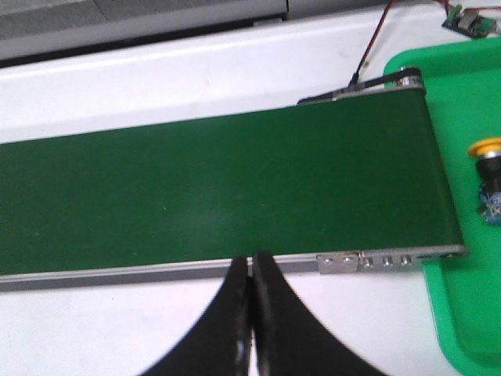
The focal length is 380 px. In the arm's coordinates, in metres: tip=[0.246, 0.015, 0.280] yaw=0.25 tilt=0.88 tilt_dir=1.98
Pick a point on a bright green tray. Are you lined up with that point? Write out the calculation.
Bright green tray: at (462, 72)
Going straight down, the gripper lands at: (312, 357)
Gap right in the picture ≈ 0.185 m
Gap up in the picture ≈ 0.274 m
Picture right, in the arm's axes = (cos(yaw), sin(yaw)) = (cos(0.25), sin(0.25)) = (0.969, 0.247)
Picture up, in the arm's axes = (-sin(yaw), cos(yaw)) = (-0.247, 0.969)
Move = gap right × picture right + gap up × picture up = 0.185 × (0.969, 0.247) + 0.274 × (-0.247, 0.969) = (0.112, 0.311) m
New position = tip + move = (0.246, 0.015) + (0.112, 0.311) = (0.358, 0.326) m
Distance to move = √(0.112² + 0.311²) = 0.331 m
Lined up (within 0.02 m)? 0.331 ≥ 0.02, so no
